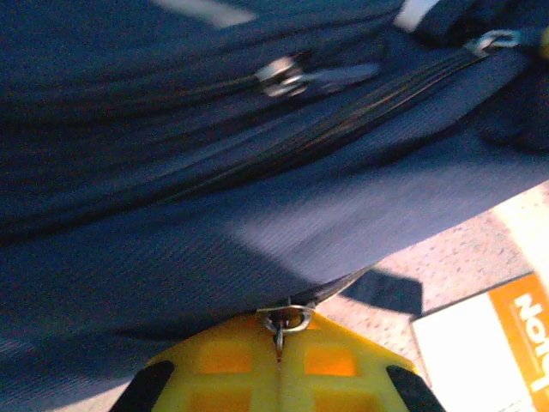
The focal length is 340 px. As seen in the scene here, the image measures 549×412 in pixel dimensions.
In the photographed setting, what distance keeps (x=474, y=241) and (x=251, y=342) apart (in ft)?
0.859

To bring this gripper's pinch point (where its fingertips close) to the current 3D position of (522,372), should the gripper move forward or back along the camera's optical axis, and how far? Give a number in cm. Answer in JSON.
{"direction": "forward", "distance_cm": 15.2}

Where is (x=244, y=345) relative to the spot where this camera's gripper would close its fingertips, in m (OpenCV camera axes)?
(-0.008, -0.004, -0.022)

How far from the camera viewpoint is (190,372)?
0.060 metres

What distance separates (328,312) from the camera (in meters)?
0.217

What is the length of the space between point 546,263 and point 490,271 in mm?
67

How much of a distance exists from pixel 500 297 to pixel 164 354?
0.281 metres

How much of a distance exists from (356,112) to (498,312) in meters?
0.241

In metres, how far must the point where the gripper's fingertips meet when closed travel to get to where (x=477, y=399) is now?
0.218

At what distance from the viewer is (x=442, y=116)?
0.106m

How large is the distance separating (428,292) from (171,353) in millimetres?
224

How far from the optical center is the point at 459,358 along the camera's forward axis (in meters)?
0.233

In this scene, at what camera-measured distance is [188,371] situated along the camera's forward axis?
61mm

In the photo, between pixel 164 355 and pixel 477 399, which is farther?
pixel 477 399

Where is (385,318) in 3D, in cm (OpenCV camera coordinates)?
(7.6, 7.7, 22.7)

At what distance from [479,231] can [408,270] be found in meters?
0.083

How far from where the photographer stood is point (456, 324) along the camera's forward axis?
24.1 cm

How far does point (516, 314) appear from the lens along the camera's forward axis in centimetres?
26.0

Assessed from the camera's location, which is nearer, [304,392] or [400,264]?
[304,392]

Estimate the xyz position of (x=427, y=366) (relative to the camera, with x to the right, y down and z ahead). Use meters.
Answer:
(0.104, 0.109, 0.225)

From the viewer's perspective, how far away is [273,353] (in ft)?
0.220

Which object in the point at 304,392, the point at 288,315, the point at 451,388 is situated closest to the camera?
the point at 304,392

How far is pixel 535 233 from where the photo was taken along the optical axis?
0.295m

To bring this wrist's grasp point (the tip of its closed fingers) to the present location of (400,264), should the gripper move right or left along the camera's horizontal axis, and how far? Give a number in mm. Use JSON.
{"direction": "right", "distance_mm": 91}

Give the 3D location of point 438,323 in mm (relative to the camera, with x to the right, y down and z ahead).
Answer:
(117, 84, 237)

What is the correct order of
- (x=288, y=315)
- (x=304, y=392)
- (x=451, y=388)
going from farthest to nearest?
(x=451, y=388) → (x=288, y=315) → (x=304, y=392)
